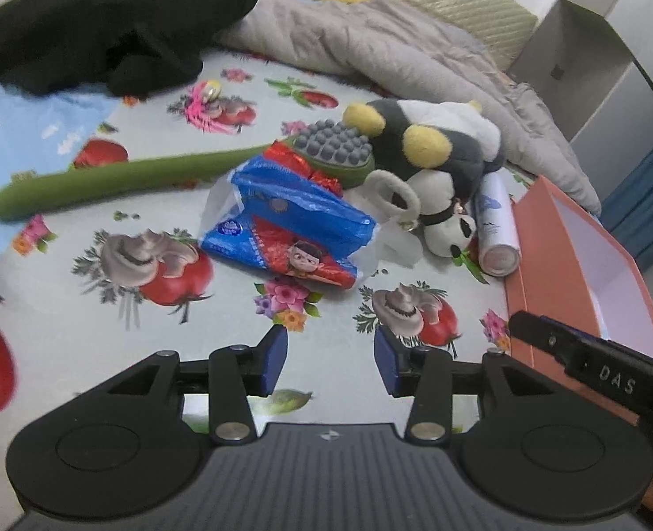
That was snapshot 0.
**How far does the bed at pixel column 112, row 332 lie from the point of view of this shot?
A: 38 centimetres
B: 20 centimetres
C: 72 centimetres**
B: 20 centimetres

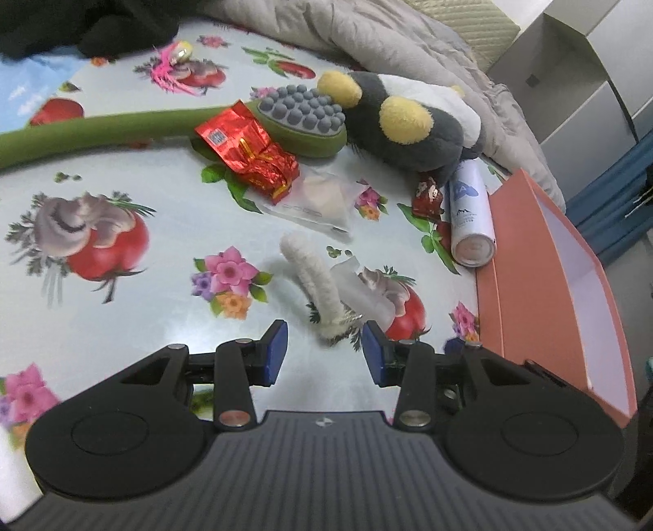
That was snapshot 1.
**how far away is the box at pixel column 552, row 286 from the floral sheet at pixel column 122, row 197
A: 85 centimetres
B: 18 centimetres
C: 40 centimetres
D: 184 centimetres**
C: 40 centimetres

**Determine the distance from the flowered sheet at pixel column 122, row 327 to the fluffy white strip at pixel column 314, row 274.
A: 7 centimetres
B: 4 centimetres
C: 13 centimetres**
C: 13 centimetres

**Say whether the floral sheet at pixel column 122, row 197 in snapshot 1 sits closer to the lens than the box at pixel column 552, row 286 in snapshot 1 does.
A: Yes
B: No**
A: Yes

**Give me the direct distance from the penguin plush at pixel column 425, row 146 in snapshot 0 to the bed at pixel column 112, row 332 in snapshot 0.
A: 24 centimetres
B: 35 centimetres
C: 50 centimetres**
B: 35 centimetres

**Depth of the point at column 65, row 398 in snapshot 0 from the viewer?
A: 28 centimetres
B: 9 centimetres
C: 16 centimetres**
C: 16 centimetres

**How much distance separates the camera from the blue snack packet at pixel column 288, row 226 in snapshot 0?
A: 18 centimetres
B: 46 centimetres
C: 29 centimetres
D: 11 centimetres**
C: 29 centimetres

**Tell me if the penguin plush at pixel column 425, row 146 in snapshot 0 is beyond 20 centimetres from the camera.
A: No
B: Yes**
B: Yes

